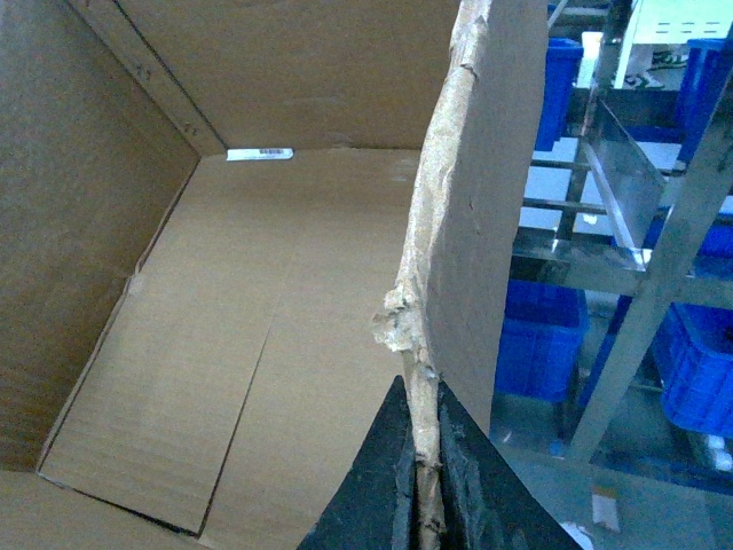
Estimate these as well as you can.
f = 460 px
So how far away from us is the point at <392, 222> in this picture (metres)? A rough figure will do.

0.34 m from the camera.

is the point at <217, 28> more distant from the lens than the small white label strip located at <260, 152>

no

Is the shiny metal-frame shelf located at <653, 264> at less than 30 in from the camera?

yes

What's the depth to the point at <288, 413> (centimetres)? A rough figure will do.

About 29 cm from the camera.

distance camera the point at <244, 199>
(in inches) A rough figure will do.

16 in, roughly.

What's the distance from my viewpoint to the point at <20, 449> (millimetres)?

Roughly 303 mm from the viewpoint.

